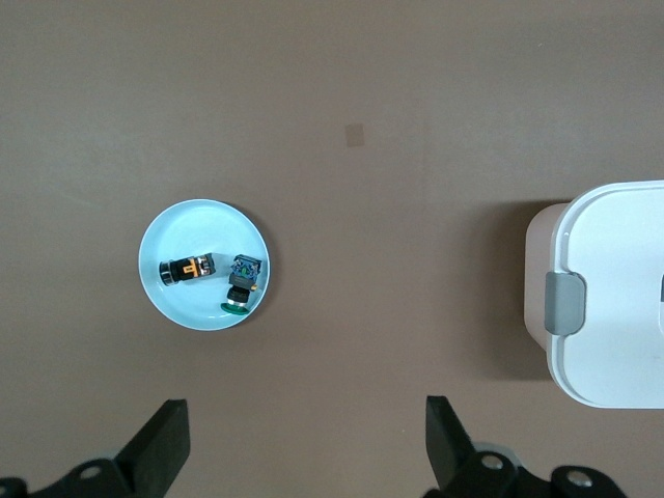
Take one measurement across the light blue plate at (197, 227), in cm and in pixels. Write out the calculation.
Physical span ≈ 18.4 cm
Opposite edges: (159, 309), (249, 220)
Span in pixels = √((249 - 159)² + (309 - 220)²) = 127 px
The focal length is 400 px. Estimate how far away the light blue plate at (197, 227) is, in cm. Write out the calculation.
Depth = focal length × physical span / span in pixels = 400 × 18.4 / 127 = 58.0 cm
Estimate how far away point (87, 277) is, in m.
0.588
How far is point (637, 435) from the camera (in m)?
0.580
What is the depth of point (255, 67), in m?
0.538
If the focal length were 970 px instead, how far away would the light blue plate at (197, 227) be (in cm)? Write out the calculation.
Depth = focal length × physical span / span in pixels = 970 × 18.4 / 127 = 140.5 cm
